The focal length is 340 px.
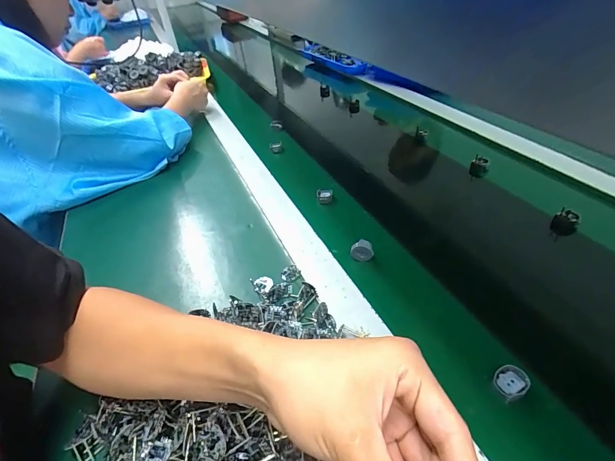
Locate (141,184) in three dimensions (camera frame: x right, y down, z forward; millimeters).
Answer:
(-315, -88, 649)

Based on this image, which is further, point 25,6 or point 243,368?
point 25,6

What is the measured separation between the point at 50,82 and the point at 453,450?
27.10 inches

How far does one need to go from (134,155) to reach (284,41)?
3.900 ft

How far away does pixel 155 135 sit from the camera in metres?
0.644

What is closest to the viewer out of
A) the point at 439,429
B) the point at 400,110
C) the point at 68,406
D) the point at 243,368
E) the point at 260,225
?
the point at 439,429

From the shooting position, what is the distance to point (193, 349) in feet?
0.769

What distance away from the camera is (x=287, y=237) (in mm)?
488

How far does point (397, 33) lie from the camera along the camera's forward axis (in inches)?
27.99

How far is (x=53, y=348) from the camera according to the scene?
0.269m

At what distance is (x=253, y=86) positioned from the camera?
1818 mm

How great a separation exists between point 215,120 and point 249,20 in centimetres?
154.9

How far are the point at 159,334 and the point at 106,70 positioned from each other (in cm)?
123.3

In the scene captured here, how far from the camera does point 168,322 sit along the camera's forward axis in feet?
0.859

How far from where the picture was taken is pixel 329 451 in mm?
162

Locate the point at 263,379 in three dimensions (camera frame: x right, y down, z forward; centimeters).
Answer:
(-2.5, 8.5, 19.5)

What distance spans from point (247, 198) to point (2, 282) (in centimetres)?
36.5

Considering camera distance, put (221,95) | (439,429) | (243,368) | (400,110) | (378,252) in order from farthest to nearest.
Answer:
1. (221,95)
2. (400,110)
3. (378,252)
4. (243,368)
5. (439,429)

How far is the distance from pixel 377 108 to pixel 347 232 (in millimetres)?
687

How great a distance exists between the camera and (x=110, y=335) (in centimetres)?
27.6

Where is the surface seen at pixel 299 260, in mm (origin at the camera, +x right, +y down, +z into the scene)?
(-11, 40, 456)

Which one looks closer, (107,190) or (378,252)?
(378,252)

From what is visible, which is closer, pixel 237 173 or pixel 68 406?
pixel 68 406
